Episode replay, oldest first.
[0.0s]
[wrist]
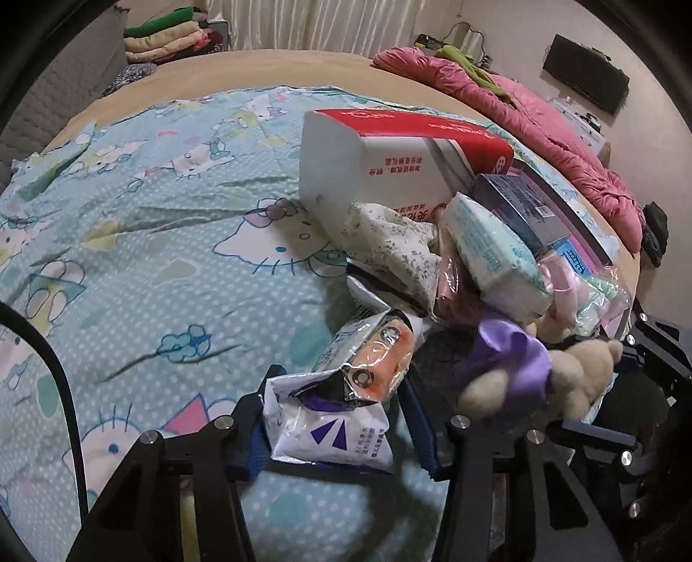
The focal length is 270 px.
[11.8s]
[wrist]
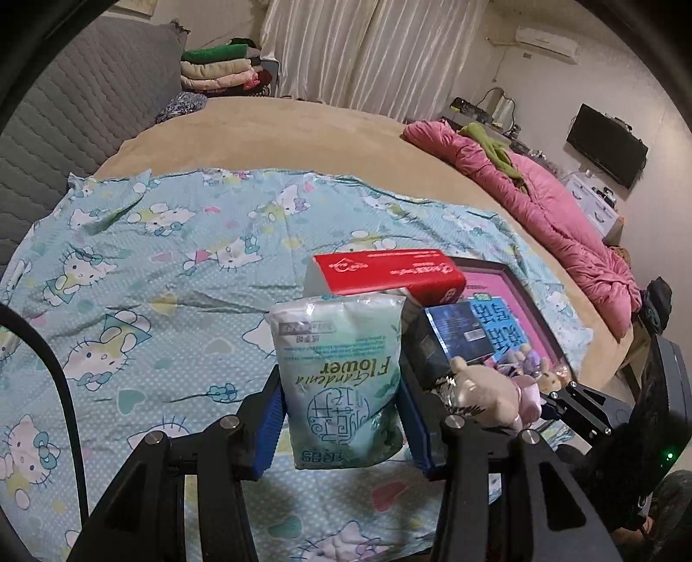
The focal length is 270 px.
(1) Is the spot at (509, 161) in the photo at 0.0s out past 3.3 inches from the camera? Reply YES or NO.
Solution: YES.
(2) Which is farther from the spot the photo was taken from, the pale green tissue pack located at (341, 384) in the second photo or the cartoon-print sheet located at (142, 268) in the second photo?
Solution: The cartoon-print sheet.
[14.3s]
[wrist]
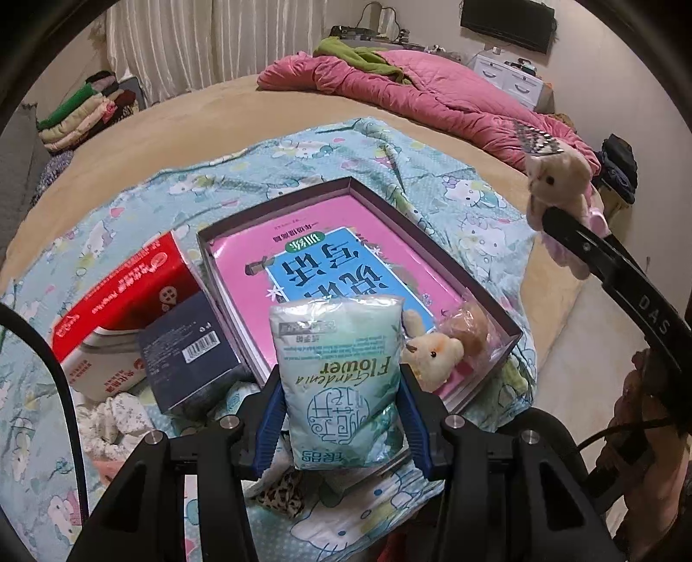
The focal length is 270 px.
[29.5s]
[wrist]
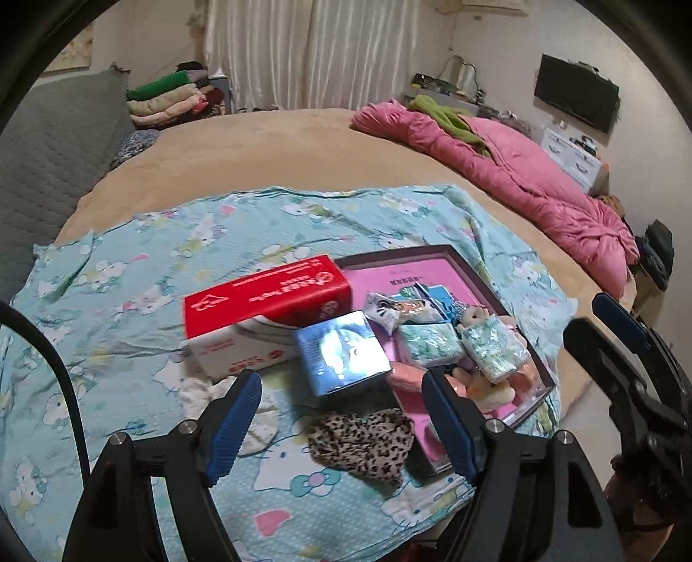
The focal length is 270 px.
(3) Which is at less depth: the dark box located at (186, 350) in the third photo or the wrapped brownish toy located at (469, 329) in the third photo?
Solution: The dark box.
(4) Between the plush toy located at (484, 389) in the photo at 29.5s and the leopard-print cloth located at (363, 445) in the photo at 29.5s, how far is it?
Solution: 5.8 inches.
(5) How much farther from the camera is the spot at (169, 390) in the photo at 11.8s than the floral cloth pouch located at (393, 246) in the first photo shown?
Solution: 3.4 inches.
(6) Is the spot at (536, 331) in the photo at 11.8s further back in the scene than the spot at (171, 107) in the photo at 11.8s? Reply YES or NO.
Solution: NO.
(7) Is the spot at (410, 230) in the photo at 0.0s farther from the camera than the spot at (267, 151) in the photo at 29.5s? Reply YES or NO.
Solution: NO.
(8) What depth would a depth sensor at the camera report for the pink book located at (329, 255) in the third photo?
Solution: 11.7 inches.
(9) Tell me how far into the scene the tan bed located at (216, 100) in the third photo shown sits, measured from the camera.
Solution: 30.5 inches.
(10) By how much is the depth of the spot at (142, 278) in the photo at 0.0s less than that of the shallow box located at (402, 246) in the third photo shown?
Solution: 7.1 inches.
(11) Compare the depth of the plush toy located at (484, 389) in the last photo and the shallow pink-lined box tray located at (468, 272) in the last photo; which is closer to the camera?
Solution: The plush toy.
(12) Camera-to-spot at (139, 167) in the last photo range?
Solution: 26.5 inches.
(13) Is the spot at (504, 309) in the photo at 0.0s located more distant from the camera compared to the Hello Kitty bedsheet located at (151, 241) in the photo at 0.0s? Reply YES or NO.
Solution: NO.
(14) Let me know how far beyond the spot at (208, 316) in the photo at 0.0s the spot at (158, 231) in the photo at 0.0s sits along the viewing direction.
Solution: 1.2 inches.
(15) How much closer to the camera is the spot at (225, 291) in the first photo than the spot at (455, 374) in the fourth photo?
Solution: 6.0 inches.
